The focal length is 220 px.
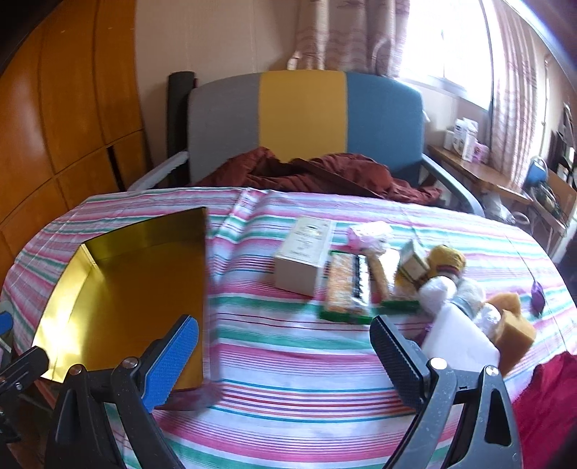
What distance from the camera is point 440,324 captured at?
0.144 meters

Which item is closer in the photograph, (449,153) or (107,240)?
(107,240)

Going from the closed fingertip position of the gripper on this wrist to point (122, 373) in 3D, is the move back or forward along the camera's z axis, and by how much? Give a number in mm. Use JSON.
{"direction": "back", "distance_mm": 73}

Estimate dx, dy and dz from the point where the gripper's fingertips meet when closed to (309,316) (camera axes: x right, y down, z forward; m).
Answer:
(0.029, 0.037, 0.112)

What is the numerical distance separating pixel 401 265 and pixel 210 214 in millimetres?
350

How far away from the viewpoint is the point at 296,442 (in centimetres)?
13.6

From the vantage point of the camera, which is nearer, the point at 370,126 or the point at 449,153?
the point at 370,126

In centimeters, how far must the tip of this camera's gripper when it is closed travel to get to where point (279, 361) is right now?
10.1

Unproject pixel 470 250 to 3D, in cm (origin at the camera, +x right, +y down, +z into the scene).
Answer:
(37.1, -0.4, 32.4)

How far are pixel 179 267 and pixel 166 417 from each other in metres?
0.217

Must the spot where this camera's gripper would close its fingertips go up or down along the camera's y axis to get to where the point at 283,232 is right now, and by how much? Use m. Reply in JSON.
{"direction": "up", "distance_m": 0.069}

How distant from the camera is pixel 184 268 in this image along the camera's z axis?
30.7 cm

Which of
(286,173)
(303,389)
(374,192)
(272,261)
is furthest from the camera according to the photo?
(286,173)

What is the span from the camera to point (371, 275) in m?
0.289

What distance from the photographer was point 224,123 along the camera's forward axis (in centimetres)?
88.3

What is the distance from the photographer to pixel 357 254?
29.4 centimetres

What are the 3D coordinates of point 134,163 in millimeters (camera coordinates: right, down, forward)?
(-951, -562, 1100)

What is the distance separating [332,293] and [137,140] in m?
1.524

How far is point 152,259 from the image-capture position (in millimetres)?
324

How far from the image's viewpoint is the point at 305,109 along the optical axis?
2.654ft

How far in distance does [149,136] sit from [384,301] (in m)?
1.649

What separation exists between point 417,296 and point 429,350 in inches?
4.77

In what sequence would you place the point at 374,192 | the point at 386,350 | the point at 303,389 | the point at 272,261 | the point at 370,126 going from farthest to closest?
the point at 370,126 → the point at 374,192 → the point at 272,261 → the point at 303,389 → the point at 386,350

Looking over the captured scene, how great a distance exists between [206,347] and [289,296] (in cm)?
13.1

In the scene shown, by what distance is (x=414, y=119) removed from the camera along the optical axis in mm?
747

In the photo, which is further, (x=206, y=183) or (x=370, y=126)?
(x=370, y=126)

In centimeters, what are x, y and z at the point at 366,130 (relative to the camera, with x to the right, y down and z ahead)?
(35.9, -52.7, 80.7)
